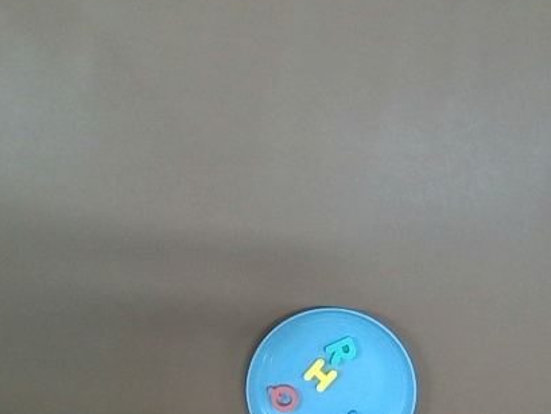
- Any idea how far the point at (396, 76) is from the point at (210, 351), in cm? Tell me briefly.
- About 38.9 cm, straight-line.
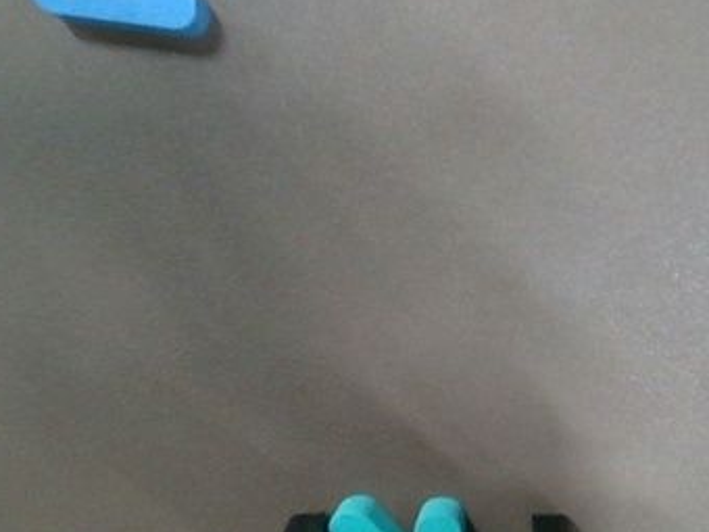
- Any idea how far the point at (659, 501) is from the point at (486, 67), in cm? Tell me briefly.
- About 8.8 cm, straight-line.
